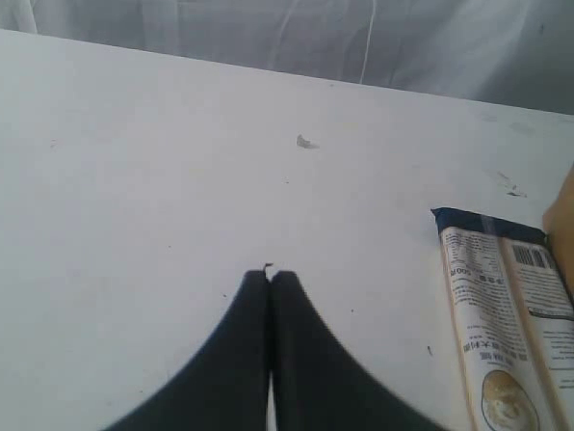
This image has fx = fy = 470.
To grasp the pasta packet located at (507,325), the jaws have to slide right.
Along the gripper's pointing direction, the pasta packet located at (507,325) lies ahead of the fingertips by 16.4 cm.
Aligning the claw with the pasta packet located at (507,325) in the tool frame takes 16.0 cm right and 13.2 cm down.
